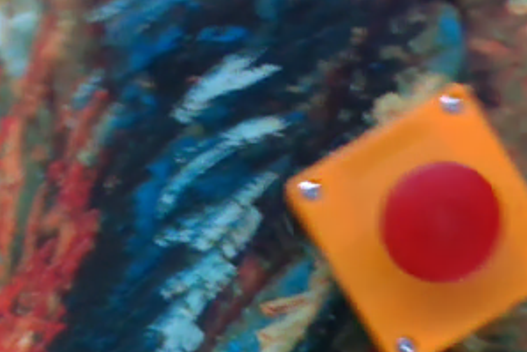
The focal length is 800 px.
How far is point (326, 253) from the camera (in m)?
0.275
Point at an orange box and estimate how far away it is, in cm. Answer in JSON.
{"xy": [421, 313], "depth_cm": 27.4}
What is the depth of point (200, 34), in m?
0.341
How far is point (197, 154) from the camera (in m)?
0.337
